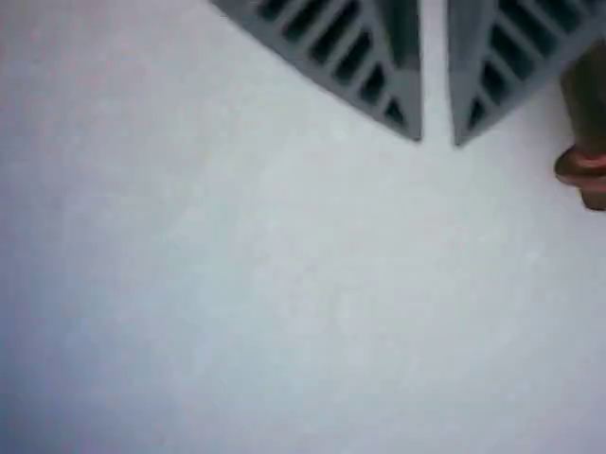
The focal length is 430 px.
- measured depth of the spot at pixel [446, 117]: 22.2 cm
